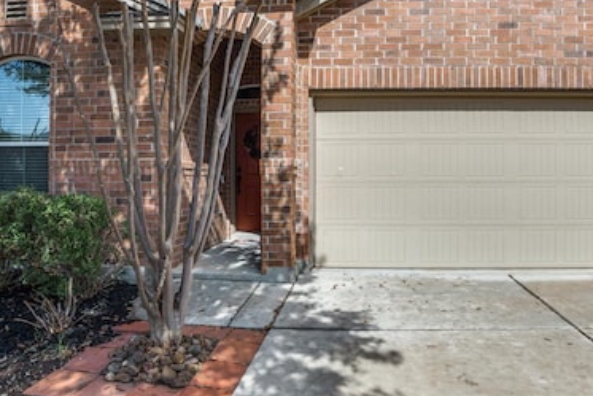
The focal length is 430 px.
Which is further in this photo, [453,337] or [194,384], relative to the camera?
[453,337]

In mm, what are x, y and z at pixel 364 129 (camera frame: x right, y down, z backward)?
(971, -957, -5954)

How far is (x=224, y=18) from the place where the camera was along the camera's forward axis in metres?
5.44

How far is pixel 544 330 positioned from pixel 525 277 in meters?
1.84

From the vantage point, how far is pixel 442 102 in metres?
5.84

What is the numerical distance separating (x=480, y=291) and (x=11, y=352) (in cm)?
459

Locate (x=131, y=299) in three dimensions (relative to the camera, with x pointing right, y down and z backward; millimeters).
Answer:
(-1745, 1079, -4834)

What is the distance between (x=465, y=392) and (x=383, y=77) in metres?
4.03

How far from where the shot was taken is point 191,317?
4373mm

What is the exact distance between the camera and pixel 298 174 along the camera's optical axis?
5.65 meters

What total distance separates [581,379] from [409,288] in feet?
7.43

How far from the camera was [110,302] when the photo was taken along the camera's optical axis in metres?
4.75

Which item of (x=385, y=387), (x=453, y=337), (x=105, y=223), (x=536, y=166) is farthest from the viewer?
(x=536, y=166)

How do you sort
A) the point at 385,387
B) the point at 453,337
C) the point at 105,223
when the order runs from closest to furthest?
the point at 385,387
the point at 453,337
the point at 105,223

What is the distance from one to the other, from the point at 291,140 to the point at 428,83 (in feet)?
6.53

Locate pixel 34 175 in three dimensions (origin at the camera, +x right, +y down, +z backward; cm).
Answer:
(-339, -30, -591)

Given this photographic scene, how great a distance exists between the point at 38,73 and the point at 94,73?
865 mm

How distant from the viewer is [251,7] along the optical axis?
5.48 m

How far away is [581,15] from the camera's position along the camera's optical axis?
5.45m

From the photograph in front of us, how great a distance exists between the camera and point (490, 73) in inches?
218

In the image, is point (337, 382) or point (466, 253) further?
point (466, 253)

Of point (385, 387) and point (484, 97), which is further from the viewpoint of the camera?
point (484, 97)

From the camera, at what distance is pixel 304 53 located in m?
5.79
